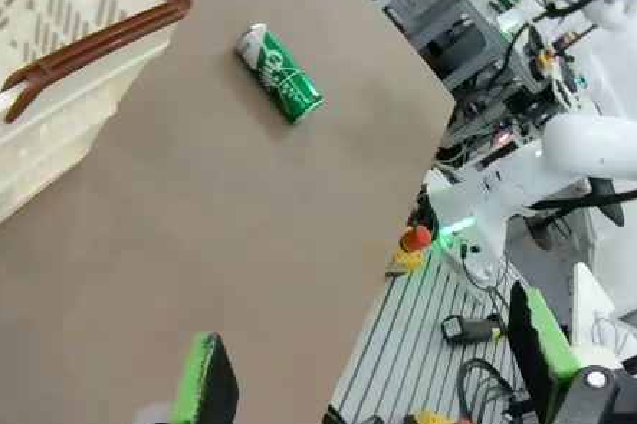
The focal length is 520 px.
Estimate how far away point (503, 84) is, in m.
2.721
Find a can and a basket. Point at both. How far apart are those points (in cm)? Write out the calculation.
Can: pixel (278, 71), depth ≈ 64.9 cm
Basket: pixel (97, 39), depth ≈ 25.5 cm
Gap in the image plane ≈ 8.1 cm
Depth gap = 64.9 - 25.5 = 39.4 cm
Distance = sqrt(gap in the image plane^2 + depth gap^2) = sqrt(8.1^2 + 39.4^2) = 40.2 cm
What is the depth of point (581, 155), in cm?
83.1
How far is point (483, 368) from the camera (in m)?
0.947
